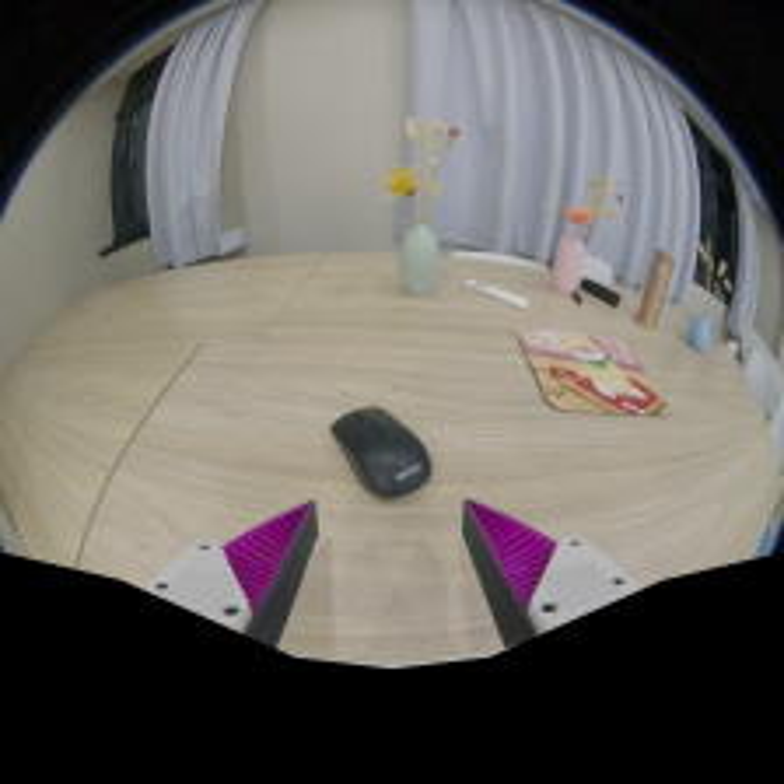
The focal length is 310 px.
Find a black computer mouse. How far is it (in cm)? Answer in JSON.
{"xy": [379, 449], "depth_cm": 24.4}
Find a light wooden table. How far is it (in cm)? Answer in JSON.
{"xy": [176, 404], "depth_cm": 31.6}
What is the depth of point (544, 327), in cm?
49.4
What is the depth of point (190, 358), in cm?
39.3
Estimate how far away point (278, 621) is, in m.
0.076
